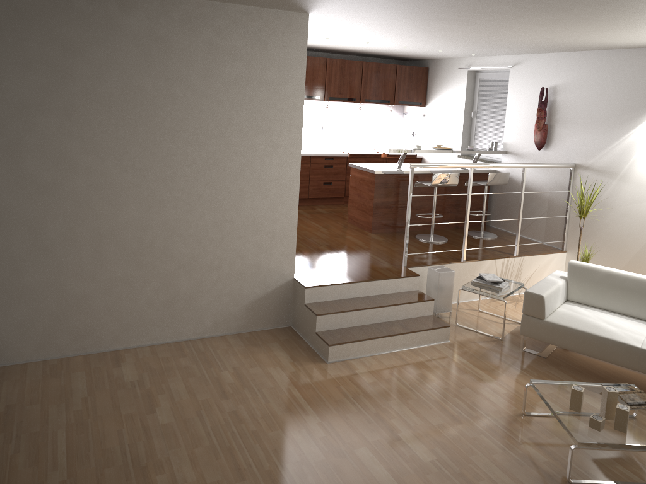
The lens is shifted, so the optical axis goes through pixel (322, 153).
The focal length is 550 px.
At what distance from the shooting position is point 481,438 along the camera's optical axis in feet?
11.5

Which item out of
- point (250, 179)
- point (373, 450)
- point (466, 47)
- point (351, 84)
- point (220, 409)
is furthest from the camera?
point (351, 84)

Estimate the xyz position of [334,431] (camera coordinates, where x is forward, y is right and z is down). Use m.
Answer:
(3.49, 0.07, 1.75)

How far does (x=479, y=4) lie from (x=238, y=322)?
3256 mm

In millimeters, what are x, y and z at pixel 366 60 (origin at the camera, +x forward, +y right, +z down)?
(9185, 729, -1556)

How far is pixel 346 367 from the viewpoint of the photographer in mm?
4332

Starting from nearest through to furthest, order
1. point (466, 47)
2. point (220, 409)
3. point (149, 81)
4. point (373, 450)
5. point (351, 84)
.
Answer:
point (373, 450) → point (220, 409) → point (149, 81) → point (466, 47) → point (351, 84)

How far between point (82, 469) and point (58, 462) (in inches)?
6.5

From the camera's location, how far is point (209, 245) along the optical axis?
4.62m

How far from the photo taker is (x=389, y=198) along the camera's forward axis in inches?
271

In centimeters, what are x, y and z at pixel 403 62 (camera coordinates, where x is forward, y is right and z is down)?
(950, 138, -158)

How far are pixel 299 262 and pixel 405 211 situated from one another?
2040 millimetres

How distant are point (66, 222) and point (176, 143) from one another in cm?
100

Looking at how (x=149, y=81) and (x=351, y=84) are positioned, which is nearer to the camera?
(x=149, y=81)

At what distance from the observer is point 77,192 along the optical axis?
412 cm

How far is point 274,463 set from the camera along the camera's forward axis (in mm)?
3150

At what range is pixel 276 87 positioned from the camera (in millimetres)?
4716

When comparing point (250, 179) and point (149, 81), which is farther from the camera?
point (250, 179)

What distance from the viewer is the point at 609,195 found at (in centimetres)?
605

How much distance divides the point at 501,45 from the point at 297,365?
4.17 metres

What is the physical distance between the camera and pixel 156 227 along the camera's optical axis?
4412mm

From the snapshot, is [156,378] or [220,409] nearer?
[220,409]

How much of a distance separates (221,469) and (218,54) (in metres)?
2.93
